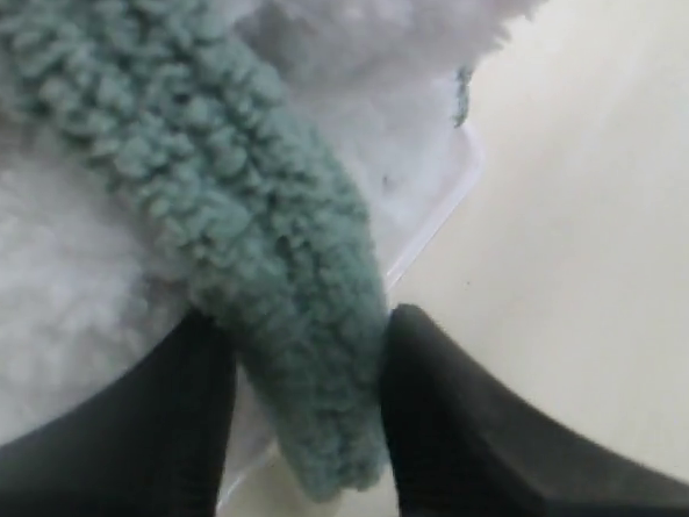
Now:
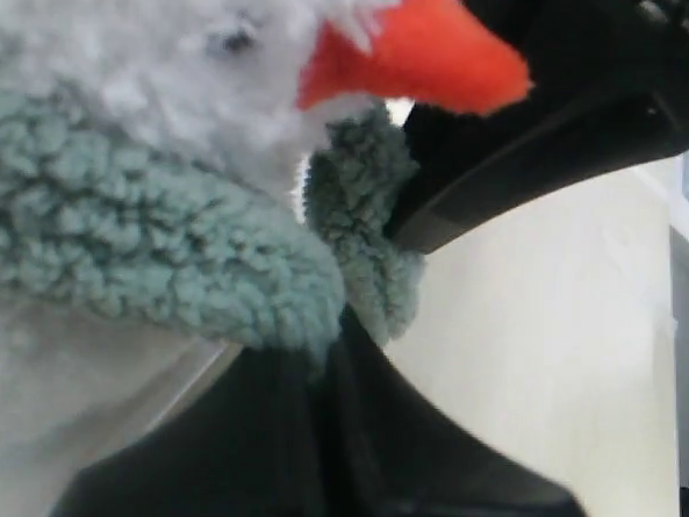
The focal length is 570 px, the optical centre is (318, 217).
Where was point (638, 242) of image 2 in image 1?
out of view
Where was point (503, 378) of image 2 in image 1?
[675, 396]
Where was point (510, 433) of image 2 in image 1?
[682, 456]
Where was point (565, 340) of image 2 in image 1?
out of view
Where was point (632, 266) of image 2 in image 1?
out of view
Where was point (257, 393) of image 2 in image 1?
on the gripper
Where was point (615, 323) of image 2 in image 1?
out of view
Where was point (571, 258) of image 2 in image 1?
out of view
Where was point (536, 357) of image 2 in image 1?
out of view
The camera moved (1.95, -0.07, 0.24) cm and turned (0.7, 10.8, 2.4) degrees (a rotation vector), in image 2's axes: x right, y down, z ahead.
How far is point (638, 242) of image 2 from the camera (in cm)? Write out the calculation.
In image 1: out of view, so can't triangulate
Depth: about 37.1 cm
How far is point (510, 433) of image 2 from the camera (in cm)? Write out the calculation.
In image 1: (682, 456)
Lens distortion: small
Corrected for the turn = (682, 456) rotated by (-0.7, -10.8, -2.4) degrees = (555, 429)
Parallax in x = 555 - 510 = 45 px
Pixels from centre = 555 - 318 = 237 px
Depth = (focal length * move right - pixels from centre * move ahead) / parallax = (570 * 1.95 - 237 * 0.24) / 45 = (1111.5 - 56.88) / 45 = 1054.62 / 45 = 23.4 cm
